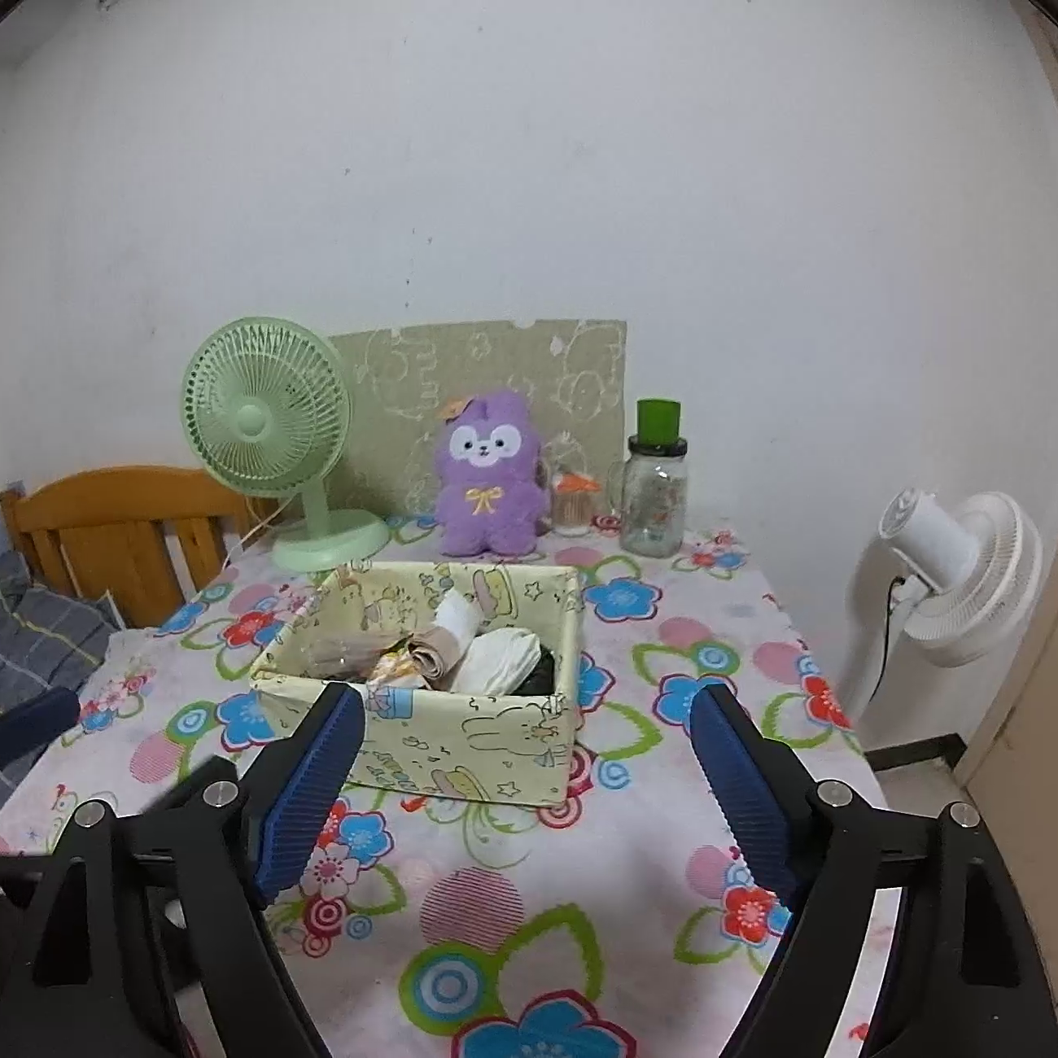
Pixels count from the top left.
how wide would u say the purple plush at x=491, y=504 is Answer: Best guess: 12cm.
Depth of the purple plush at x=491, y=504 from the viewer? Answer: That's 60cm.
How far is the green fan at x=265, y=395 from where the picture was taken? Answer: I'd estimate 47cm.
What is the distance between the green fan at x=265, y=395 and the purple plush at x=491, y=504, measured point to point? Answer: roughly 29cm
